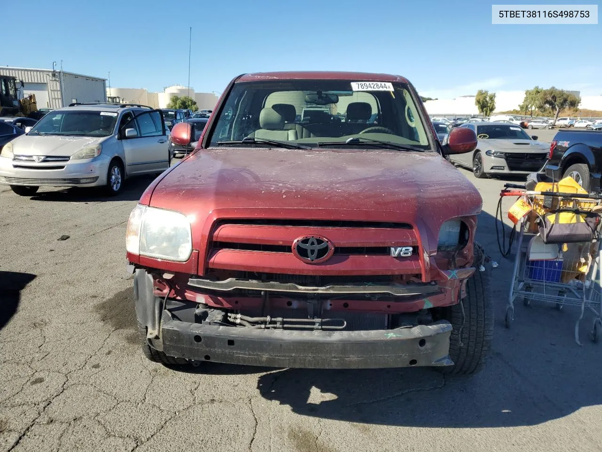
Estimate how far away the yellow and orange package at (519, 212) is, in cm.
398.8
